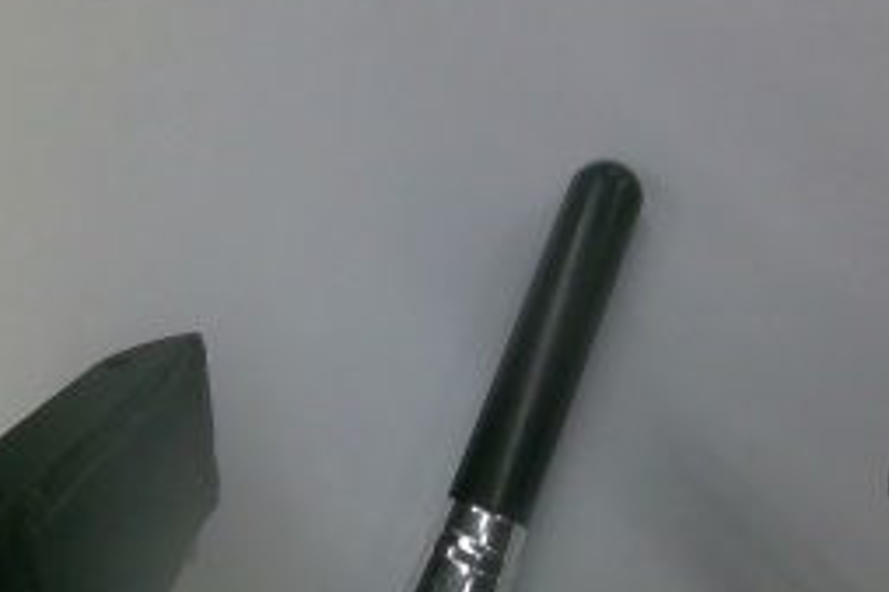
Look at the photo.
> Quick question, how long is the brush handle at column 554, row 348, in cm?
7.4 centimetres
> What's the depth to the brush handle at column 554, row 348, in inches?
5.9 inches
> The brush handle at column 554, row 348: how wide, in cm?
1.5 centimetres
